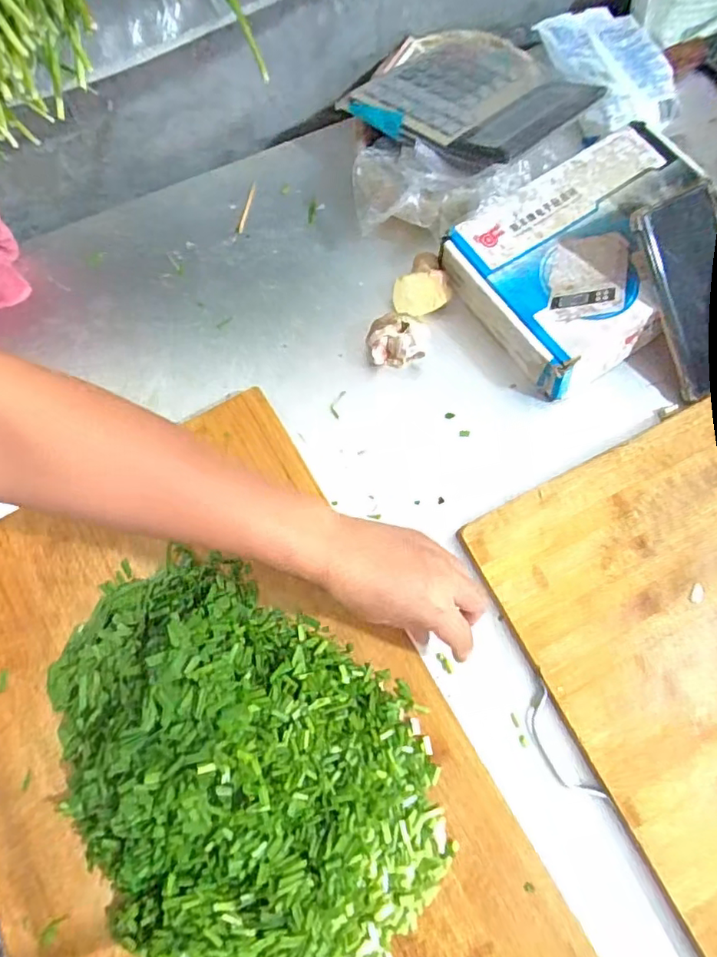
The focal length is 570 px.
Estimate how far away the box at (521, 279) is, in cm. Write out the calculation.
Endpoints: (454, 289), (667, 160)
Physical span ≈ 22.7 cm
Apparent span = sqrt((667 - 454)^2 + (289 - 160)^2) = 249 px
Depth = focal length * physical span / apparent span = 570 * 22.7 / 249 = 52.0 cm
